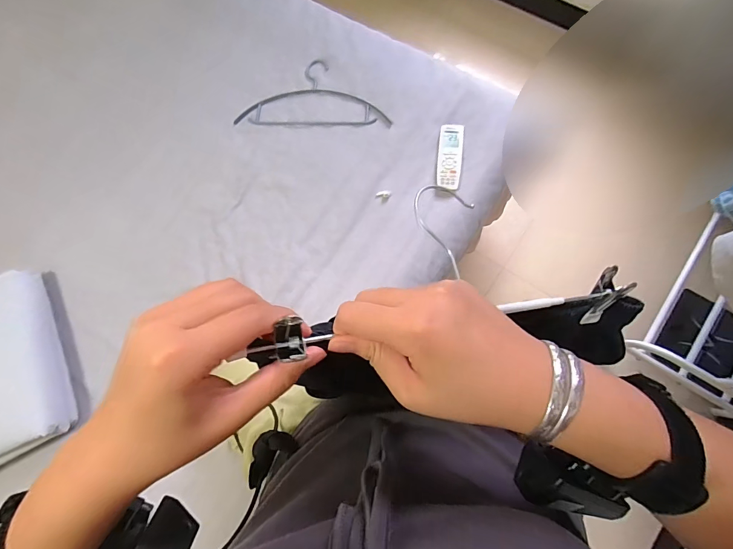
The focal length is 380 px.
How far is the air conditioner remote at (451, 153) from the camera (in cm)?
85.9
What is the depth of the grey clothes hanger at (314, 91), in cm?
94.2
